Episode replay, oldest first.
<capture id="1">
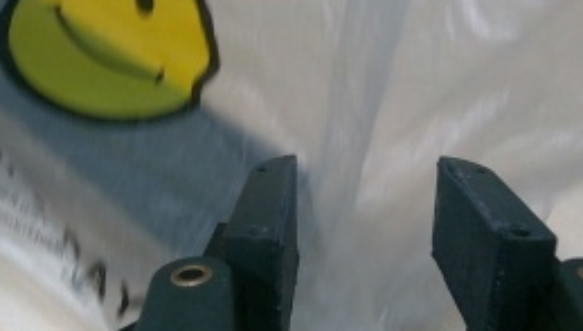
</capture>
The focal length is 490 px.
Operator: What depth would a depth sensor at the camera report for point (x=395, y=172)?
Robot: It's 21.3 cm away.
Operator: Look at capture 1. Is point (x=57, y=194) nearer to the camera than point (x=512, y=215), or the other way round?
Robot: point (x=512, y=215)
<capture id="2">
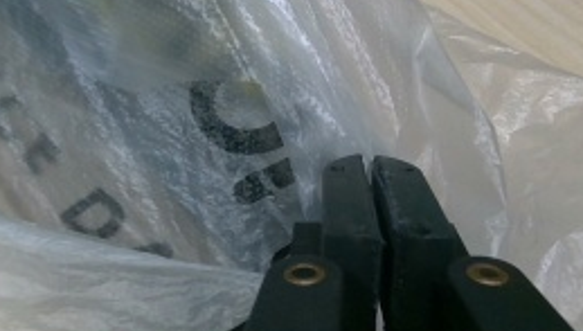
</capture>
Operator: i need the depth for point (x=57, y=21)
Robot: Maybe 18.0 cm.
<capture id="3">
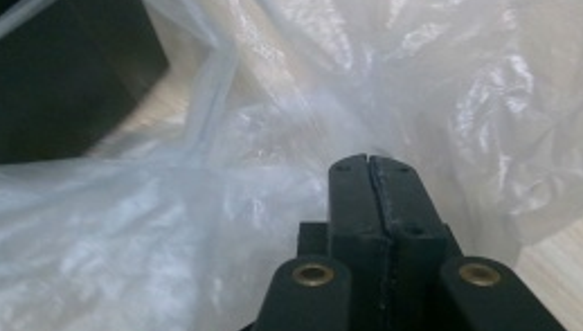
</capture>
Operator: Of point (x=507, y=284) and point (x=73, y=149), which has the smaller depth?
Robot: Going with point (x=507, y=284).
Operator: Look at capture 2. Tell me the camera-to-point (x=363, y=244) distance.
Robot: It's about 7.8 cm away.
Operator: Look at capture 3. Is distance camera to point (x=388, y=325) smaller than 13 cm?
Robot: yes
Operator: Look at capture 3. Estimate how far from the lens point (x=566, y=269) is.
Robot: 12.4 cm, roughly.
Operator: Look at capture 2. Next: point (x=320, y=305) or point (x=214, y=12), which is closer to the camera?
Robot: Pretty sure it's point (x=320, y=305).
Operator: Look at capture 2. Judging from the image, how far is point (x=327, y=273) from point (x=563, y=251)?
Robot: Roughly 13.3 cm in a straight line.
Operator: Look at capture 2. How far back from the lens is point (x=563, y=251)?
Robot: Around 16.7 cm.
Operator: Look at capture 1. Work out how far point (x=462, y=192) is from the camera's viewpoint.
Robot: Roughly 8.9 cm.
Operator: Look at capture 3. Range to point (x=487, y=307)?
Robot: Roughly 6.1 cm.
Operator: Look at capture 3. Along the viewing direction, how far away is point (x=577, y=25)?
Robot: 13.6 cm, roughly.
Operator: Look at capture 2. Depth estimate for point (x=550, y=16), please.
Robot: 21.9 cm from the camera.
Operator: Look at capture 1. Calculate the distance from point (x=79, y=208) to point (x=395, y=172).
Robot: Approximately 13.7 cm.
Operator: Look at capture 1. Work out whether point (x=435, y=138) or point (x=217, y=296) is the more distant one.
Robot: It would be point (x=435, y=138).
